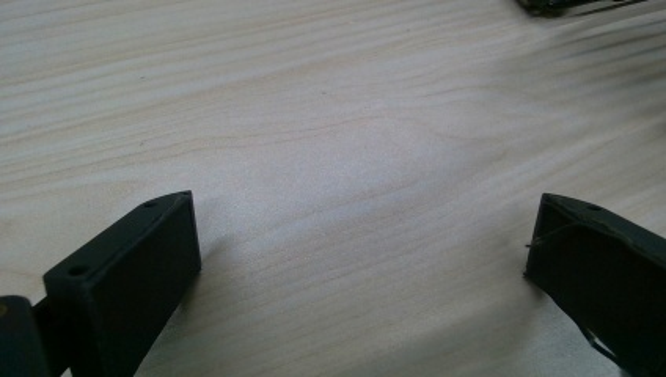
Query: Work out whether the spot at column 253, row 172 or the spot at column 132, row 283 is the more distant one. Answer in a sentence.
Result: The spot at column 253, row 172 is farther.
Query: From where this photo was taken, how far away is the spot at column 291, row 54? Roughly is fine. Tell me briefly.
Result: Close to 141 millimetres.
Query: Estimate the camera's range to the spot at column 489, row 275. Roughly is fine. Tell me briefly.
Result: Somewhere near 98 millimetres.
